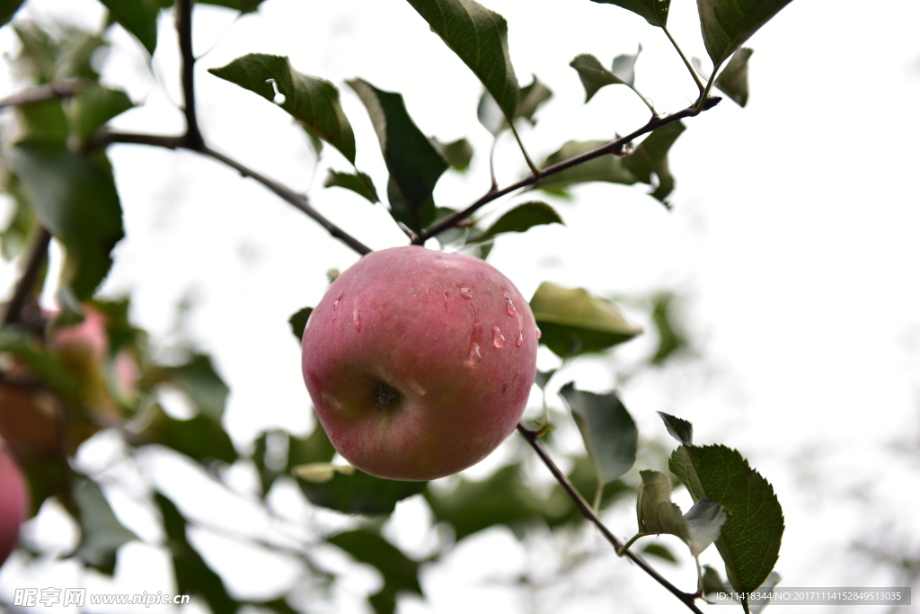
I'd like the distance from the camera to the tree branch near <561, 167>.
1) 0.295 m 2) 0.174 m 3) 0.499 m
1)
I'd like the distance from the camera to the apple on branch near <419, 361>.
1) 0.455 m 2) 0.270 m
2)
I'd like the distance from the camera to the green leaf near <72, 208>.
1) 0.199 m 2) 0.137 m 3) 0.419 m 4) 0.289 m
3)
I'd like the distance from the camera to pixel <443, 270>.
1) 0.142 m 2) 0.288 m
2)
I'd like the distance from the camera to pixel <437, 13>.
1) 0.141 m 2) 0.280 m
2)
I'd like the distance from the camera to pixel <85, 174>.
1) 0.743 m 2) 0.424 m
2)
